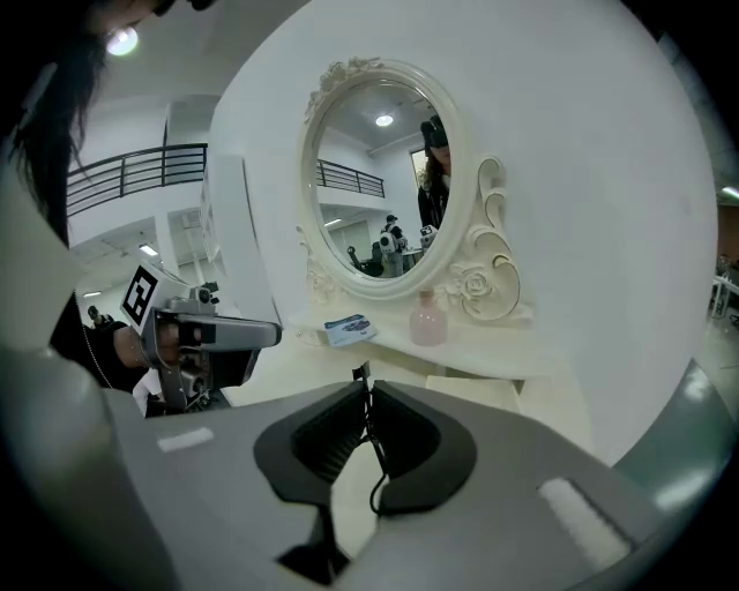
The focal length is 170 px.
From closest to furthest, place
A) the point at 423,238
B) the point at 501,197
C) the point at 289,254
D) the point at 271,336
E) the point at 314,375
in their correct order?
the point at 271,336 < the point at 501,197 < the point at 423,238 < the point at 314,375 < the point at 289,254

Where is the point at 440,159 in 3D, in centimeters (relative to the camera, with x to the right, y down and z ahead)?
(14.4, -27.8, 29.1)

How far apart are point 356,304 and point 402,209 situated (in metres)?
0.30

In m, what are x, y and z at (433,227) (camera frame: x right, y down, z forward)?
(0.139, -0.147, 0.355)

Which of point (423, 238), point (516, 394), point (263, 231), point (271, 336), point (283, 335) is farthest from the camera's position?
point (263, 231)

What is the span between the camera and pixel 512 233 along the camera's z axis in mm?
253

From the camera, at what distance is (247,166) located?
0.89 metres

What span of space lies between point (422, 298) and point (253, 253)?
1191 millimetres

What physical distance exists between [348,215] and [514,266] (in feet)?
1.46

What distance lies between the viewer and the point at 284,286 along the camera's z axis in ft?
3.17

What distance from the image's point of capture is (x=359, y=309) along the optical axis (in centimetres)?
53.5

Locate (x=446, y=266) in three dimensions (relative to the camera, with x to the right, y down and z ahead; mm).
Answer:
(157, -60, 339)

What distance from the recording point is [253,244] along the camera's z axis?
1045mm

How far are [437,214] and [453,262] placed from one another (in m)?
0.11

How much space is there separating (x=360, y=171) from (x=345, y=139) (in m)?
0.12

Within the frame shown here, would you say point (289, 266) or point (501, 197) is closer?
point (501, 197)

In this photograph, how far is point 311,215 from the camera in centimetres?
55.2

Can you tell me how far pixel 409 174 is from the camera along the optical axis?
35.3cm

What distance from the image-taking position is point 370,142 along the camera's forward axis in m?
0.37

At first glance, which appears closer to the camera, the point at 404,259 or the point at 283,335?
the point at 404,259

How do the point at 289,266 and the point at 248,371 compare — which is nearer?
the point at 248,371

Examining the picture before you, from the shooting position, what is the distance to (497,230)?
0.26 m

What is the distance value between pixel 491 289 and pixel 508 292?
0.04 m
